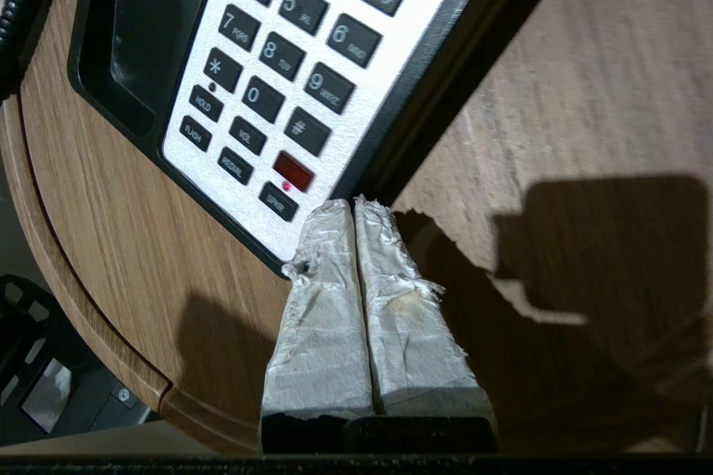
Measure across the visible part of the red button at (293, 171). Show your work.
Physical span: about 1.5 cm
Opposite edges: (277, 158), (309, 184)
Apparent span = sqrt((309 - 277)^2 + (184 - 158)^2) = 41 px
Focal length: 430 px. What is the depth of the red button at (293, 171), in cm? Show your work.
Depth = focal length * physical span / apparent span = 430 * 1.5 / 41 = 15.7 cm
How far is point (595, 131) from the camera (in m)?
0.130
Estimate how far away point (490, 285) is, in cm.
15.2
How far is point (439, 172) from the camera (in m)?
0.155
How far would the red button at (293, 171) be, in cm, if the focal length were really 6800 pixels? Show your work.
Depth = focal length * physical span / apparent span = 6800 * 1.5 / 41 = 248.8 cm
